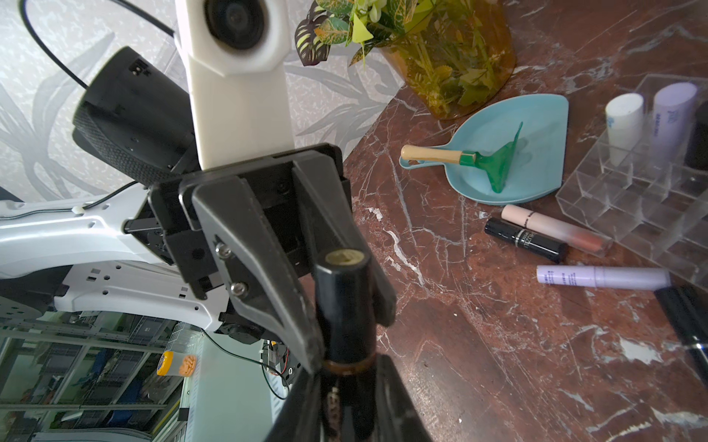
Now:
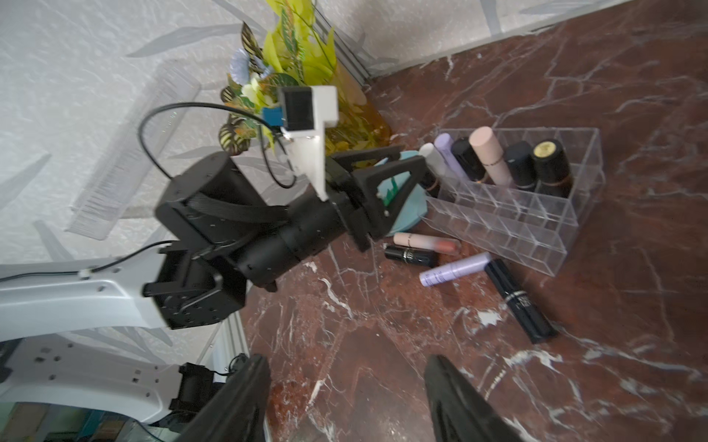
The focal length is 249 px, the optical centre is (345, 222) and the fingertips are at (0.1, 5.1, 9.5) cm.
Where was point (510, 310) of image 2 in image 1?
[684, 357]
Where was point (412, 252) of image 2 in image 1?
[530, 236]
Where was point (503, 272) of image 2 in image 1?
[695, 309]
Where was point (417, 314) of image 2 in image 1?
[518, 310]
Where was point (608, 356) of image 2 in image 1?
out of view
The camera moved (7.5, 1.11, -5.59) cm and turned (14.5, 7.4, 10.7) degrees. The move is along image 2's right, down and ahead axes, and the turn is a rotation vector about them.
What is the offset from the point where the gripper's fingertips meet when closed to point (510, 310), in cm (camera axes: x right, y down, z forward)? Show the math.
Match in image 1: (684, 357)
Lens distortion: small
Without the rotation = (684, 357) rotated by (-14.5, -7.4, -10.7) degrees = (665, 354)
Disparity in x = 665 − 510 = 155 px
Pixels from centre = 665 − 345 = 320 px
Depth = (focal length × move right − pixels from centre × move ahead) ÷ disparity = (249 × 7.5 − 320 × (-5.59)) ÷ 155 = (1867.5 − (-1788.8)) ÷ 155 = 3656.3 ÷ 155 = 23.6 cm
Right of the camera ≈ 15.6 cm
Down from the camera ≈ 7.8 cm
From the fingertips = (right, down, depth) − fingertips = (15.6, 7.8, 23.6) − (0.1, 5.1, 9.5) = (15.5, 2.7, 14.1) cm
If I closed now, would that point be between the fingertips? no
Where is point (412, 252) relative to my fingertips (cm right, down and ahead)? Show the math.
Match in image 1: (530, 236)
Lens distortion: small
Without the rotation = (530, 236) rotated by (-14.5, -7.4, -10.7) degrees = (494, 267)
Disparity in x = 494 − 412 = 82 px
Pixels from centre = 494 − 345 = 149 px
Depth = (focal length × move right − pixels from centre × move ahead) ÷ disparity = (249 × 7.5 − 149 × (-5.59)) ÷ 82 = (1867.5 − (-832.91)) ÷ 82 = 2700.41 ÷ 82 = 32.9 cm
Right of the camera ≈ 8.8 cm
Down from the camera ≈ 3.7 cm
From the fingertips = (right, down, depth) − fingertips = (8.8, 3.7, 32.9) − (0.1, 5.1, 9.5) = (8.7, -1.4, 23.4) cm
If I closed now, would that point be between the fingertips? no
